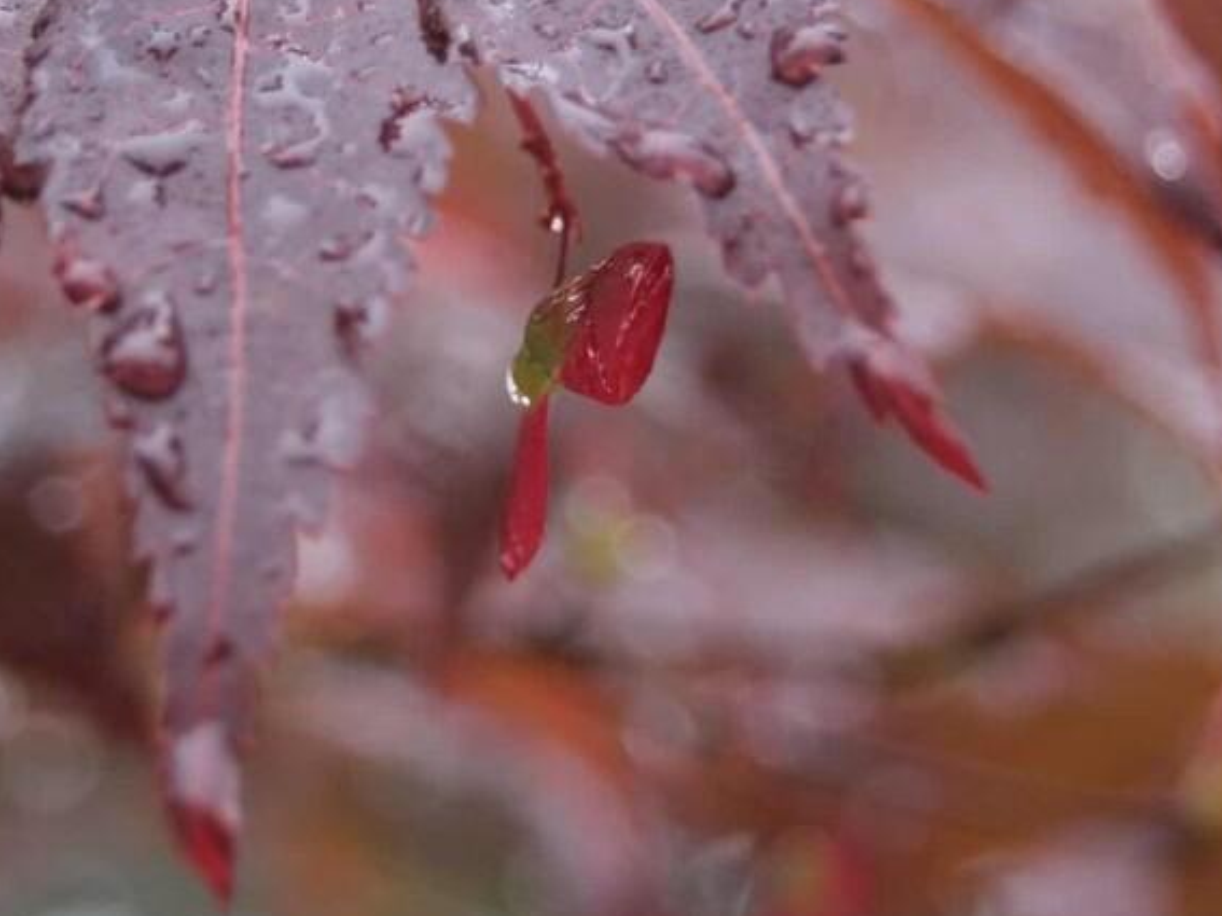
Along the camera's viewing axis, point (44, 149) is 11.4 cm out.
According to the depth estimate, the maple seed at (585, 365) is 12.9 cm from the camera.
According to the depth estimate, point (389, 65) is 11.5 cm from the camera.
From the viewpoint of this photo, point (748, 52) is 11.4 cm away.
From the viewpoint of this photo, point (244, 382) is 10.9 cm away.
